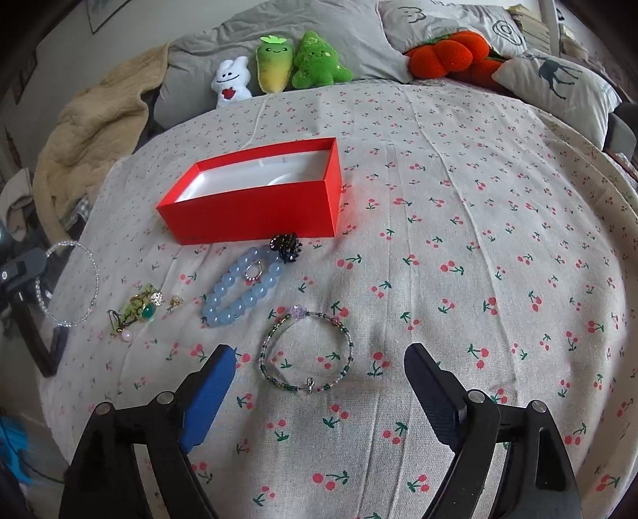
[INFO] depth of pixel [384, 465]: 10 cm
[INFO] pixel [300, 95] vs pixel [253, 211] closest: pixel [253, 211]
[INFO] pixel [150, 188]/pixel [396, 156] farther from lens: pixel [150, 188]
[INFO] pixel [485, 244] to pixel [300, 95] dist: 46 cm
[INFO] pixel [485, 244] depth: 17 cm
